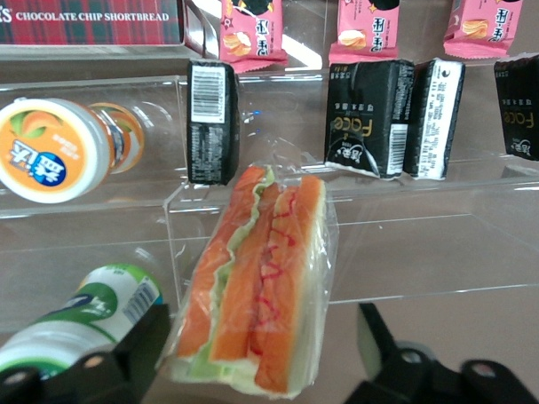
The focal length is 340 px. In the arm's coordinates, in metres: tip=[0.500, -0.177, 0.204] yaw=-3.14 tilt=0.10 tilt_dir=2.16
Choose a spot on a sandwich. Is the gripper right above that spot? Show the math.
Sandwich: pixel (257, 279)
Going straight down, the gripper lands at: (266, 308)
Gap right in the picture ~ -0.002 m
Gap up in the picture ~ 0.022 m
Picture right, in the arm's axes = (cos(yaw), sin(yaw)) = (cos(-3.14), sin(-3.14)) = (-1.000, -0.002)
Picture up, in the arm's axes = (-sin(yaw), cos(yaw)) = (0.002, -1.000)
Move = gap right * picture right + gap up * picture up = -0.002 * (-1.000, -0.002) + 0.022 * (0.002, -1.000) = (0.002, -0.022) m
Target = tip + move = (0.500, -0.177) + (0.002, -0.022) = (0.502, -0.199) m
Length of the move = sqrt(0.002**2 + (-0.022)**2) = 0.022 m
Lined up (within 0.02 m)? 0.022 >= 0.02, so no
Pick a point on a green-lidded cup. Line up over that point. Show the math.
Green-lidded cup: pixel (89, 320)
Going straight down, the gripper lands at: (266, 308)
Gap right in the picture ~ -0.081 m
Gap up in the picture ~ -0.003 m
Picture right, in the arm's axes = (cos(yaw), sin(yaw)) = (cos(-3.14), sin(-3.14)) = (-1.000, -0.002)
Picture up, in the arm's axes = (-sin(yaw), cos(yaw)) = (0.002, -1.000)
Move = gap right * picture right + gap up * picture up = -0.081 * (-1.000, -0.002) + (-0.003) * (0.002, -1.000) = (0.081, 0.003) m
Target = tip + move = (0.500, -0.177) + (0.081, 0.003) = (0.581, -0.174) m
Length of the move = sqrt(0.081**2 + 0.003**2) = 0.081 m
Lined up before the move (within 0.02 m)? 0.081 >= 0.02, so no
